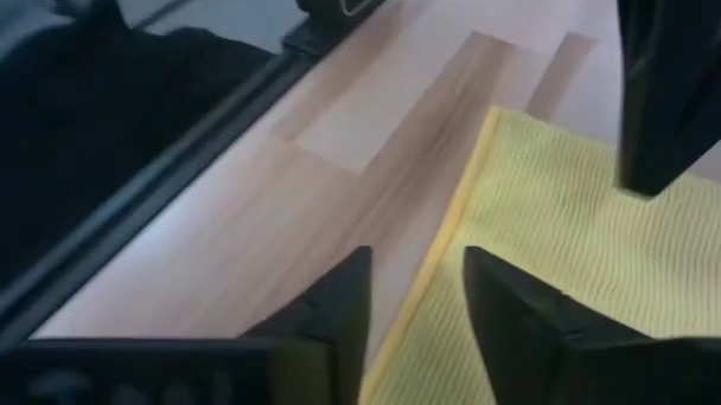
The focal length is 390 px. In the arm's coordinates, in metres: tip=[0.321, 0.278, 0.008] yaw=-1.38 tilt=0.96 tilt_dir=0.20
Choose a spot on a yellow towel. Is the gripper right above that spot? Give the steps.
Yellow towel: pixel (652, 258)
Going straight down, the gripper lands at: (412, 287)
Gap right in the image ≈ 0.083 m
Gap up in the image ≈ 0.009 m
Image right, in the arm's axes = (cos(yaw), sin(yaw)) = (cos(-1.38), sin(-1.38)) = (0.190, -0.982)
Image up, in the arm's axes = (-sin(yaw), cos(yaw)) = (0.982, 0.190)
Move = gap right * image right + gap up * image up = 0.083 * (0.190, -0.982) + 0.009 * (0.982, 0.190) = (0.025, -0.080) m
Goal = tip + move = (0.321, 0.278) + (0.025, -0.080) = (0.346, 0.198) m
Length of the move = sqrt(0.025^2 + (-0.080)^2) = 0.084 m
Lined up (within 0.02 m)? 0.084 >= 0.02, so no
